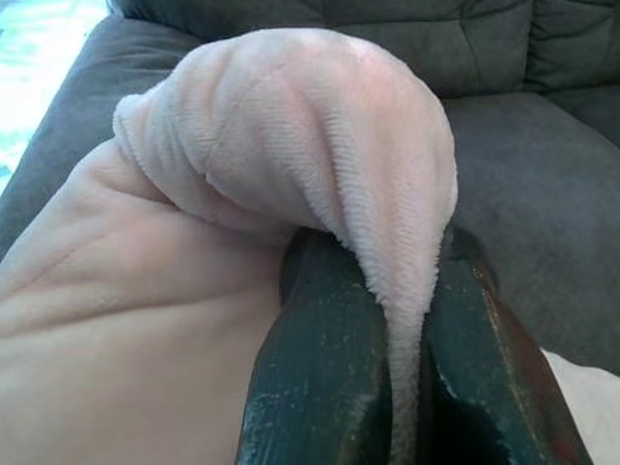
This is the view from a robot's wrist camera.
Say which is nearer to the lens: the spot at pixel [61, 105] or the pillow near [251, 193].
The pillow near [251, 193]

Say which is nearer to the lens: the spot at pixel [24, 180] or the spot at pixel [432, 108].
The spot at pixel [432, 108]

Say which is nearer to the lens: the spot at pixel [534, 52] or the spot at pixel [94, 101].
The spot at pixel [94, 101]

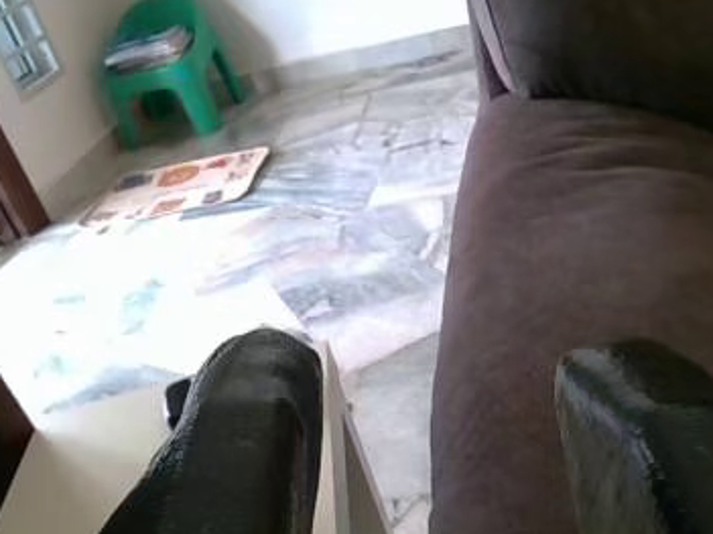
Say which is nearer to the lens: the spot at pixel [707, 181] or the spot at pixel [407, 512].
The spot at pixel [707, 181]

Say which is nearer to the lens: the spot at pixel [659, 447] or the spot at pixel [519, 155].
The spot at pixel [659, 447]

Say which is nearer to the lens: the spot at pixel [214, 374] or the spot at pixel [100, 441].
The spot at pixel [214, 374]

